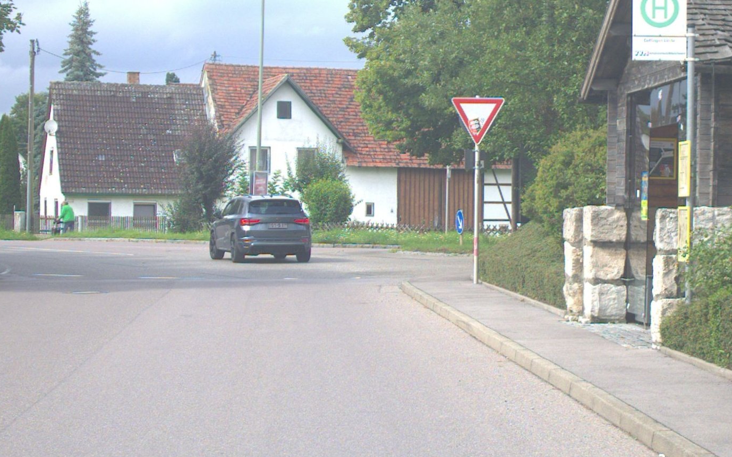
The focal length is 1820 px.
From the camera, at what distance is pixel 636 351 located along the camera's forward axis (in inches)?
655

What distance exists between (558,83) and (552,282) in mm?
6435

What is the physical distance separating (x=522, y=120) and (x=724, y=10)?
13109mm

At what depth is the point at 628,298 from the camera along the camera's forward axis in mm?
20327

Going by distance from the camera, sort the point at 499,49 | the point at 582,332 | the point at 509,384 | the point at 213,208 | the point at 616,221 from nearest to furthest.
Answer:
the point at 509,384, the point at 582,332, the point at 616,221, the point at 499,49, the point at 213,208

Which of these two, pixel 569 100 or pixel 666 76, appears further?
pixel 569 100

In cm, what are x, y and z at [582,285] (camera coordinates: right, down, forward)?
(249, 65, 2093)

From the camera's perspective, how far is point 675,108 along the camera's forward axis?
20.9 metres

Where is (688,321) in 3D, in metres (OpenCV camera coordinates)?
(2.81, 0.81, 15.90)

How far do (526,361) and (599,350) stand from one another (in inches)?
31.5

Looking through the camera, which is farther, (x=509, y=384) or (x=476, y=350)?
(x=476, y=350)

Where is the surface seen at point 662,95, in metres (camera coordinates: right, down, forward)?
(3.40, -1.51, 20.87)

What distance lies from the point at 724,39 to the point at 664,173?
4.33 meters

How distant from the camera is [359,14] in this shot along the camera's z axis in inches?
1891

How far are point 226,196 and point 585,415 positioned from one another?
5723 centimetres

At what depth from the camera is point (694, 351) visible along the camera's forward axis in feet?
50.9

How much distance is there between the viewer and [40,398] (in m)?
14.0

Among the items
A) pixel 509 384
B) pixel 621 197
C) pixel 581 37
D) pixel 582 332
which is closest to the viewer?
pixel 509 384

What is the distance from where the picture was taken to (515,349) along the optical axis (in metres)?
17.9

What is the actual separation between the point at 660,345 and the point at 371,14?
1242 inches

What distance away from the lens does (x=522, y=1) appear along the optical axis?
3013cm

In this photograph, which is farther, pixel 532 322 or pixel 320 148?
pixel 320 148

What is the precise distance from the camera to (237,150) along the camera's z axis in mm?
68277
